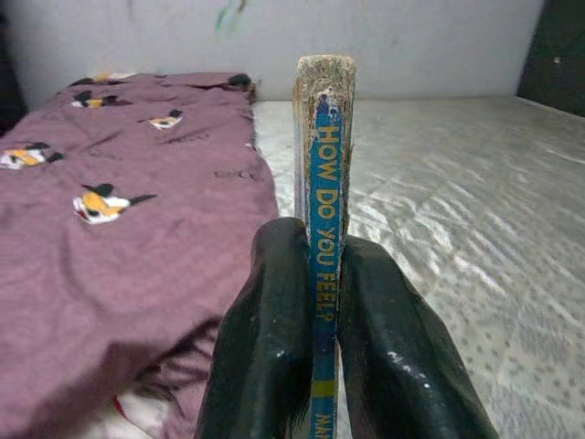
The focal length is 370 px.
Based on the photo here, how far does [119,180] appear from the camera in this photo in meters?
0.699

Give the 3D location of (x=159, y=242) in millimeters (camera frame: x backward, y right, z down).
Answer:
(-524, -194, 34)

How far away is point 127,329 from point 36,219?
395 mm

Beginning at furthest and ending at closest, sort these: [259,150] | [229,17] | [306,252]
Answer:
[229,17] > [259,150] > [306,252]

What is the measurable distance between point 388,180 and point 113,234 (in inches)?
20.83

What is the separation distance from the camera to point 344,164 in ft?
0.251

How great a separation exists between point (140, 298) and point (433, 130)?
97.0 cm

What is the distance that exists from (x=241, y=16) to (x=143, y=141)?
666mm

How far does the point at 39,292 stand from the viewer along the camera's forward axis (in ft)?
1.410

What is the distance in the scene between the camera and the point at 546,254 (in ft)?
1.819

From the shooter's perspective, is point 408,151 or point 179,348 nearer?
point 179,348

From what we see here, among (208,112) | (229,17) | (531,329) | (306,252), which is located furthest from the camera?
(229,17)

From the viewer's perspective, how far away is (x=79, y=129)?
36.77 inches

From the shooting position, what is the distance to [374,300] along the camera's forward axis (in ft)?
0.225

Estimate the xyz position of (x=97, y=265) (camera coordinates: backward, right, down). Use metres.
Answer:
(-0.475, -0.257, 0.060)

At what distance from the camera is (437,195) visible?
0.720 metres

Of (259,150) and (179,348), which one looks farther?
(259,150)

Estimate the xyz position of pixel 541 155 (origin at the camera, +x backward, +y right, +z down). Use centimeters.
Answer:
(-93.7, 62.8, -16.1)

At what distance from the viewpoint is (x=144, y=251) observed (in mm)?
505

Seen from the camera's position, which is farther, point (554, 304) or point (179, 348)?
point (554, 304)

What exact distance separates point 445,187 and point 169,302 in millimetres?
580

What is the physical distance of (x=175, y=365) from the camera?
297mm
